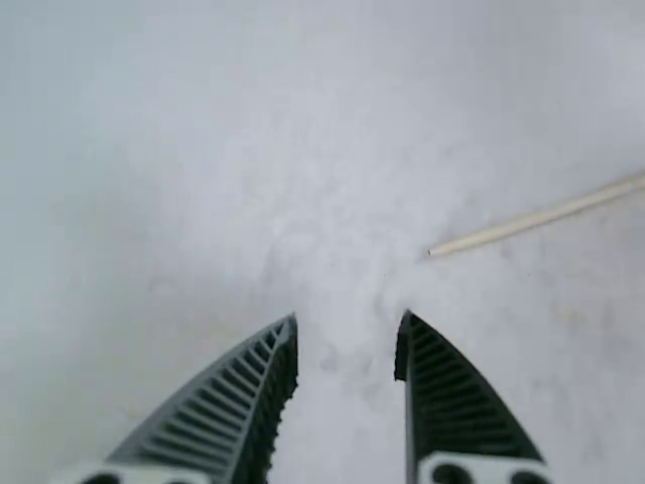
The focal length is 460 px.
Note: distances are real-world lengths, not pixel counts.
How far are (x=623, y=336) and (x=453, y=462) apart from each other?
0.12 m

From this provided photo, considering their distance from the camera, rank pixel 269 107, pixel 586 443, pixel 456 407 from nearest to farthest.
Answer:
pixel 456 407 → pixel 586 443 → pixel 269 107

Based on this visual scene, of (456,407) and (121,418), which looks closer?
(456,407)

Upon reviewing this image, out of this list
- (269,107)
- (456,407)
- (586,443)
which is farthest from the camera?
(269,107)

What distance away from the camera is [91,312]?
174 mm

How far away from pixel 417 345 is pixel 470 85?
0.428 ft

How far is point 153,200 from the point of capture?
0.19m

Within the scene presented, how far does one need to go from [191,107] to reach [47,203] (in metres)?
0.07

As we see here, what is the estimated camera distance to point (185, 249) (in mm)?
180

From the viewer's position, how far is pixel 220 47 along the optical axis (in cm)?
21.0

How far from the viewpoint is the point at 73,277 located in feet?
0.59

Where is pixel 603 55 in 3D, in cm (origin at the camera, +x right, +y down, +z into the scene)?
(12.6, -7.8, 19.8)

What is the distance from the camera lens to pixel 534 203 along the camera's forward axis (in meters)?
0.18

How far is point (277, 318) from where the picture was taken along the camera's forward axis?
169 mm

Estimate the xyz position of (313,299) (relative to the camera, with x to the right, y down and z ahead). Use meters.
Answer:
(0.001, 0.024, 0.171)

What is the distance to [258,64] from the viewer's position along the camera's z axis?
20.6 cm

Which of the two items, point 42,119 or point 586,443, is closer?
point 586,443

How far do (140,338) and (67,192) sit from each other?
0.07m

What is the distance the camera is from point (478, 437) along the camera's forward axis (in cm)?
8.4

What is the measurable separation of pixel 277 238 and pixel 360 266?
3.4cm

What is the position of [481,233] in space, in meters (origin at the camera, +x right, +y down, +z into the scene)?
(0.065, -0.001, 0.177)

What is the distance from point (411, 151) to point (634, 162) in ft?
0.29
